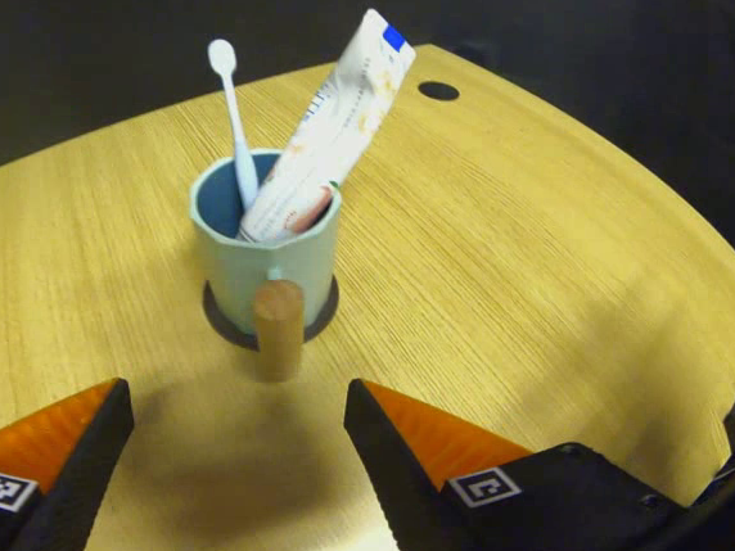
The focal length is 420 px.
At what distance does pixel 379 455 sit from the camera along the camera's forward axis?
12.5 centimetres

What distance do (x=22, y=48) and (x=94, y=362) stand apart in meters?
0.37

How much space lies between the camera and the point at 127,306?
264 millimetres

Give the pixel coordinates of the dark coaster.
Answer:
[220,320]

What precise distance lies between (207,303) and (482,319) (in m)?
0.19

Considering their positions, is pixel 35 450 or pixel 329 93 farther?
pixel 329 93

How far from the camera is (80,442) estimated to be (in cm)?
8.9

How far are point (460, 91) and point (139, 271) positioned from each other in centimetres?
44.8

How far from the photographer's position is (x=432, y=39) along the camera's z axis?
0.57 m

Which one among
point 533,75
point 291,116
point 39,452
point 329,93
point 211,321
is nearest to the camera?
point 39,452

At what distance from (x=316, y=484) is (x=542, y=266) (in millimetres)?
241

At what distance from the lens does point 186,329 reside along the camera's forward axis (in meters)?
0.26

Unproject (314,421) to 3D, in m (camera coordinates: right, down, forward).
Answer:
(-0.025, 0.099, 0.231)

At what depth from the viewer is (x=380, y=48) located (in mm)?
152

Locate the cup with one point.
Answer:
(265, 240)

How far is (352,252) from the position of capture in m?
0.31

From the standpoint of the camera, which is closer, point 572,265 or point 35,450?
point 35,450

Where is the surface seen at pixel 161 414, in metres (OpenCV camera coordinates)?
(-0.118, 0.103, 0.219)

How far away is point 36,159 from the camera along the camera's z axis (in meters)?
0.34
